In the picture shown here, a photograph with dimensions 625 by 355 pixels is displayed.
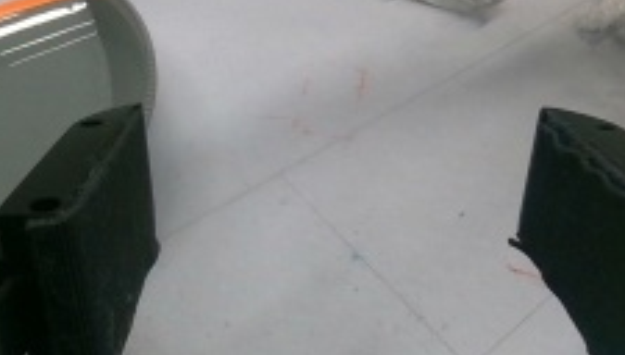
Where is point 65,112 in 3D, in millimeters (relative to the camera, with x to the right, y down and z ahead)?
(-94, -25, 228)

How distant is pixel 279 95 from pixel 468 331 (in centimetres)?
11.8

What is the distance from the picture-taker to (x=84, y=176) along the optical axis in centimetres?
8.3

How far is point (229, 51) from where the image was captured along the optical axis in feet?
0.86

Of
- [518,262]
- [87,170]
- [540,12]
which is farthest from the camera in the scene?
[540,12]

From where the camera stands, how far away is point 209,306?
0.18m

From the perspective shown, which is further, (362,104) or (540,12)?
(540,12)

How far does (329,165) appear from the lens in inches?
8.85

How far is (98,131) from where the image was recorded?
9.7 cm

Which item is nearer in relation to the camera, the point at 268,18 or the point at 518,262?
the point at 518,262

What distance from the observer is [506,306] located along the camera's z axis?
0.19 m

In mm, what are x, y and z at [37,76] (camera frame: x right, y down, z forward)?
(-109, -40, 238)

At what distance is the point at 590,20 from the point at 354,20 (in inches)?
4.59

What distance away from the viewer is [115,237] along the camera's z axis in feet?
0.29

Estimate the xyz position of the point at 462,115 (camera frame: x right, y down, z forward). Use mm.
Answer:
(61, -25, 248)

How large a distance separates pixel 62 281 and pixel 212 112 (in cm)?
16.6

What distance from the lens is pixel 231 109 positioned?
23.8cm

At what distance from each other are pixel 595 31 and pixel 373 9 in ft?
0.35

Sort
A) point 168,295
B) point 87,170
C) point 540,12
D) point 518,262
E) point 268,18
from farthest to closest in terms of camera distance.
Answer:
point 540,12, point 268,18, point 518,262, point 168,295, point 87,170

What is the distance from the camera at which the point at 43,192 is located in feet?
0.26

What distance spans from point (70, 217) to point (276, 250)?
12.7cm

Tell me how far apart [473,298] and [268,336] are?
0.07 m

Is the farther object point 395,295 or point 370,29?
point 370,29
